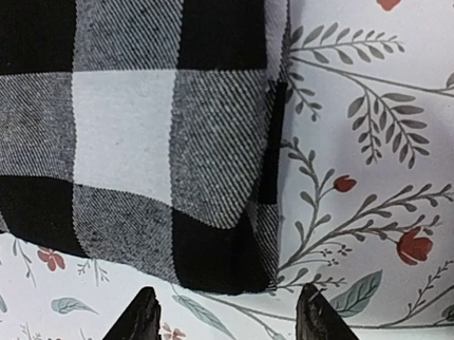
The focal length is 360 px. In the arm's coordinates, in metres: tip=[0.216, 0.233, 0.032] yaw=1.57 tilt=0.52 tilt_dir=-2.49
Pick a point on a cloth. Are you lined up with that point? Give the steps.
Cloth: pixel (88, 18)
Spot straight below the gripper: (235, 290)
Gap right in the picture ≈ -0.038 m
Gap up in the picture ≈ 0.081 m
Picture right, in the arm's axes = (cos(yaw), sin(yaw)) = (cos(1.57), sin(1.57)) = (0.001, 1.000)
Picture up, in the arm's axes = (-sin(yaw), cos(yaw)) = (-1.000, 0.001)
Move = gap right × picture right + gap up × picture up = -0.038 × (0.001, 1.000) + 0.081 × (-1.000, 0.001) = (-0.081, -0.038) m
New position = tip + move = (0.216, 0.233) + (-0.081, -0.038) = (0.135, 0.195) m
Distance to move = √((-0.081)² + (-0.038)²) = 0.089 m
Lined up (within 0.02 m)? 0.089 ≥ 0.02, so no
